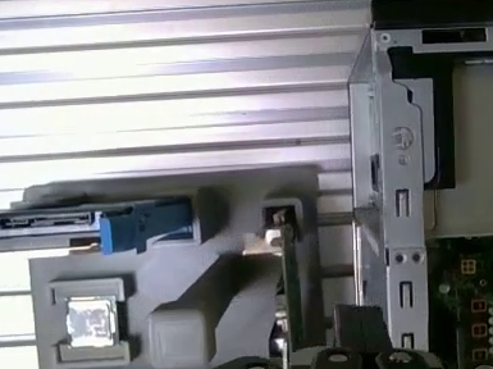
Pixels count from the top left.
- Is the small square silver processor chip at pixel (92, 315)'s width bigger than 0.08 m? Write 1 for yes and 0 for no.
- 0
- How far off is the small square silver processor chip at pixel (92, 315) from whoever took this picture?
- roughly 0.361 m
